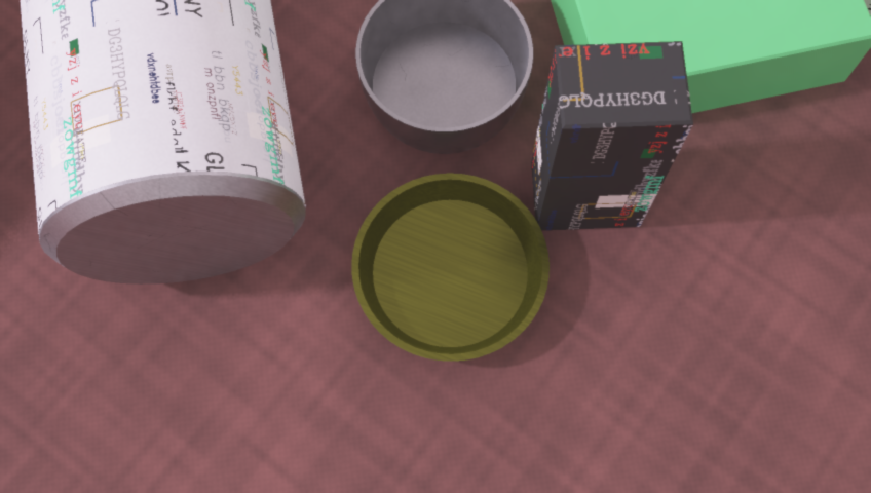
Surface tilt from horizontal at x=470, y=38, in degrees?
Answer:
0°.
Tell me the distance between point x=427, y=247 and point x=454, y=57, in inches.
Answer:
3 inches.
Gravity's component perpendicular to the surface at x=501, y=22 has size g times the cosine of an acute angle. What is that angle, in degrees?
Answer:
84°.
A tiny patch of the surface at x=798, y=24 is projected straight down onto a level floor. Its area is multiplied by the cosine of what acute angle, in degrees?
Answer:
0°.
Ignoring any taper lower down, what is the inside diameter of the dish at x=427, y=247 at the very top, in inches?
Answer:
2 inches.
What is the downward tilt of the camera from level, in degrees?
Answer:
71°.
